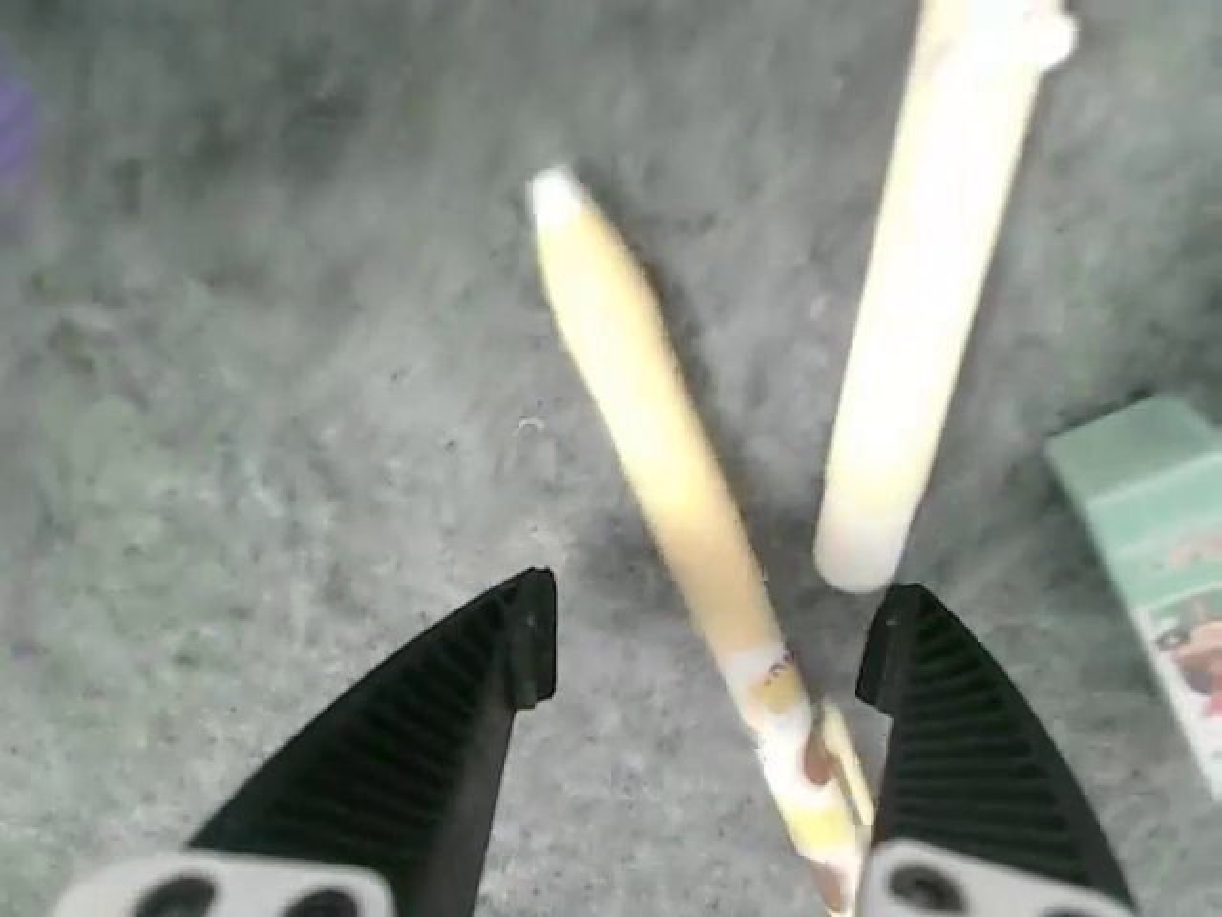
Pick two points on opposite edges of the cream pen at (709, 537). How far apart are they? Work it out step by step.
Actual span ≈ 1.2 cm
Endpoints: (664, 557), (742, 523)
Span in the image = √((742 - 664)² + (557 - 523)²) = 85 px
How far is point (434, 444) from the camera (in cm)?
12.0
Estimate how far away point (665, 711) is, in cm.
14.1
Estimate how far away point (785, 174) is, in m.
0.101
